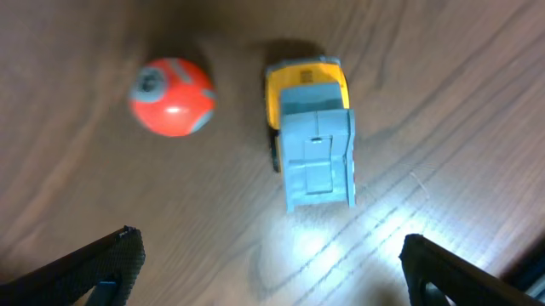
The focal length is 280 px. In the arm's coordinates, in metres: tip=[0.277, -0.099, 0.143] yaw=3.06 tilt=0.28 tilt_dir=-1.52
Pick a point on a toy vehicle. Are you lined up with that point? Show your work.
Toy vehicle: at (309, 111)
Spot straight below the gripper: (277, 165)
Gap right in the picture ≈ 0.020 m
Gap up in the picture ≈ 0.048 m
Picture right, in the arm's axes = (cos(yaw), sin(yaw)) = (cos(3.06), sin(3.06)) = (-0.997, 0.082)
Picture up, in the arm's axes = (-sin(yaw), cos(yaw)) = (-0.082, -0.997)
Move = gap right * picture right + gap up * picture up = 0.020 * (-0.997, 0.082) + 0.048 * (-0.082, -0.997) = (-0.024, -0.046) m
Target = tip + move = (0.277, -0.099) + (-0.024, -0.046) = (0.253, -0.145) m
Distance to move = sqrt((-0.024)^2 + (-0.046)^2) = 0.052 m
Lined up (within 0.02 m)? 0.052 >= 0.02, so no
